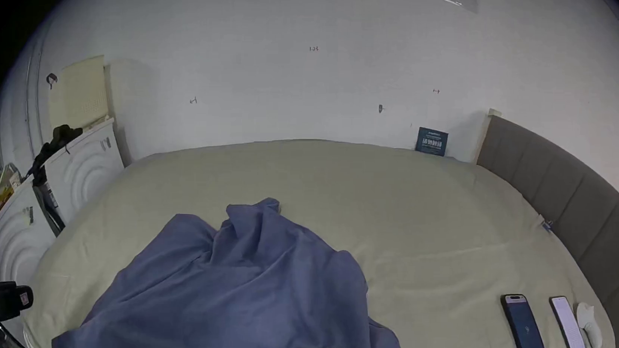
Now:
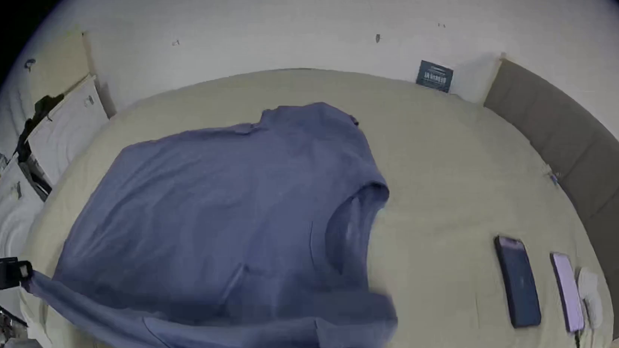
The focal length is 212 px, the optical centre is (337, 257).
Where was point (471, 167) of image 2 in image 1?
[474, 235]
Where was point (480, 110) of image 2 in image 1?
[475, 170]
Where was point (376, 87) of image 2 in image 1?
[382, 160]
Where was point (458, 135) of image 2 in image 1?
[459, 204]
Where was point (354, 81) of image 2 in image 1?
[362, 154]
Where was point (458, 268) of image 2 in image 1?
[474, 329]
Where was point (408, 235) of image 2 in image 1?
[431, 307]
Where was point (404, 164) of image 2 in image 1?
[420, 242]
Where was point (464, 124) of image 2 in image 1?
[462, 190]
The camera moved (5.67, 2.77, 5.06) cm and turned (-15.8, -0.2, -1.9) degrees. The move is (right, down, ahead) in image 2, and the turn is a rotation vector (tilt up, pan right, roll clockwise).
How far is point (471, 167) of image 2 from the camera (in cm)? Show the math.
Same point in image 1: (474, 235)
Lens distortion: too large to triangulate
Estimated depth ~ 36.3 cm
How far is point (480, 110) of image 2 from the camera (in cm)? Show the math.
Same point in image 1: (475, 170)
Lens distortion: too large to triangulate
Estimated depth ~ 61.1 cm
